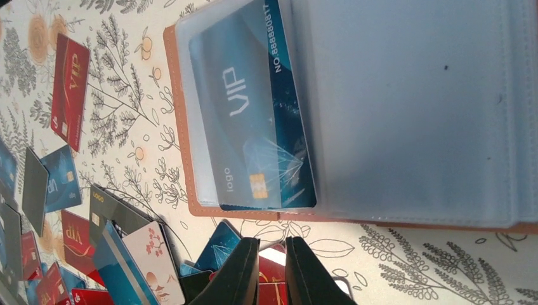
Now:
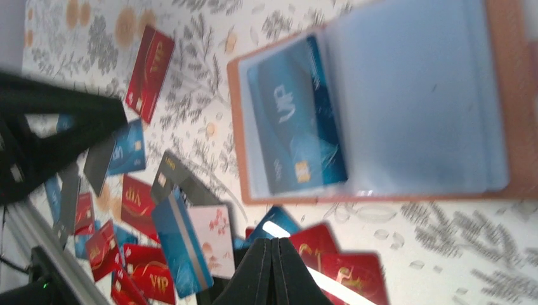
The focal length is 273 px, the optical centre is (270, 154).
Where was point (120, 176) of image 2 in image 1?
[58, 212]
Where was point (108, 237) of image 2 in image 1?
[56, 282]
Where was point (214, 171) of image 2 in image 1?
[149, 203]
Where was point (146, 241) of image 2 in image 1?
[94, 285]
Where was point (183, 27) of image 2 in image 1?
[95, 33]
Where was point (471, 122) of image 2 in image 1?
[432, 126]
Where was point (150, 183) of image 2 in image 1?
[87, 219]
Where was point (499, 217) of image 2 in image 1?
[479, 249]
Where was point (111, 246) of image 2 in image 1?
[61, 292]
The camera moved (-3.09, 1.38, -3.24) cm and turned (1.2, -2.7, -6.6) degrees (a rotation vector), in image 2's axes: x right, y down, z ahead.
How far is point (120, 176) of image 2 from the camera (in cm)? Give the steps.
In image 1: (58, 212)
Lens distortion: small
With the camera's turn undone = (58, 212) rotated by (-1.2, 2.7, 6.6) degrees = (72, 193)
Shift in x = 72 - 120 = -48 px
Pixels from centre = 72 - 270 = -198 px
Depth = (focal length × move right - pixels from centre × move ahead) / shift = (273 × (-3.09) - (-198) × (-3.24)) / (-48) = (-843.57 - 641.52) / (-48) = -1485.09 / (-48) = 30.9 cm
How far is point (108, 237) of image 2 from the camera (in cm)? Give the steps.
In image 1: (56, 282)
Lens distortion: small
With the camera's turn undone = (56, 282) rotated by (-1.2, 2.7, 6.6) degrees = (61, 260)
Shift in x = 61 - 108 = -47 px
Pixels from centre = 61 - 270 = -209 px
Depth = (focal length × move right - pixels from centre × move ahead) / shift = (273 × (-3.09) - (-209) × (-3.24)) / (-47) = (-843.57 - 677.16) / (-47) = -1520.73 / (-47) = 32.4 cm
